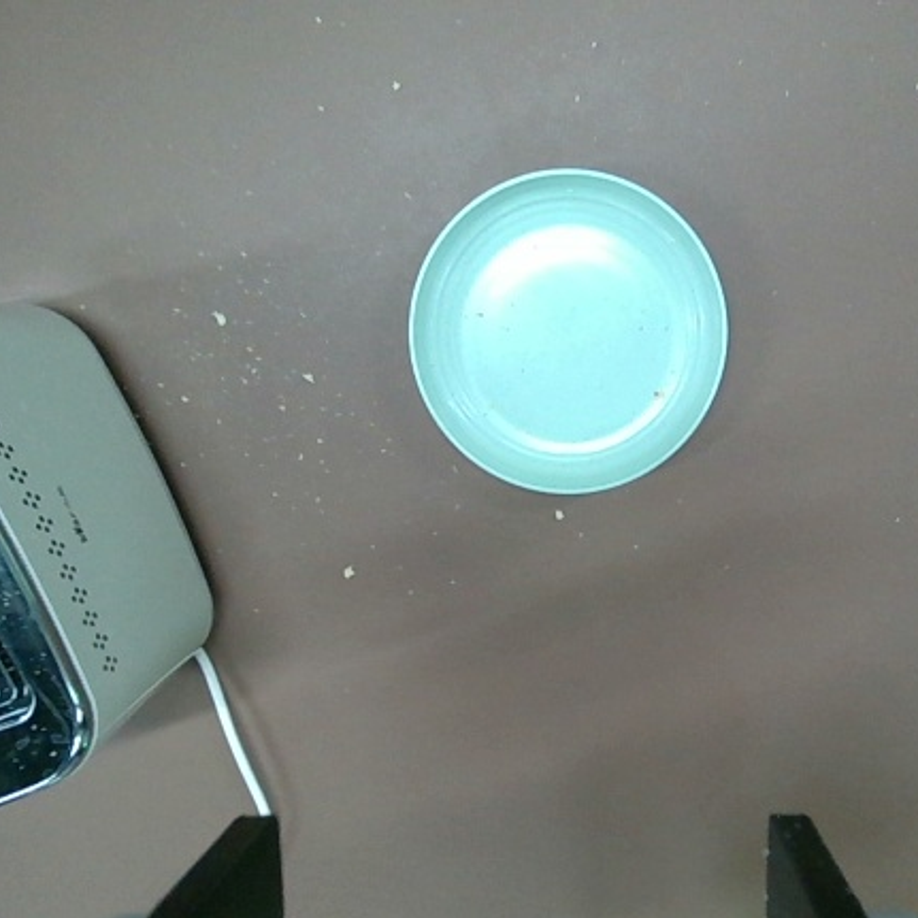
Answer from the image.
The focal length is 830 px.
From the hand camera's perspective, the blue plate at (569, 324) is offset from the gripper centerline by 0.15m up.
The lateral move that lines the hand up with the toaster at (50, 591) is 0.25m left.
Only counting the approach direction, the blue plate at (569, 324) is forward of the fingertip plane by 0.38m.
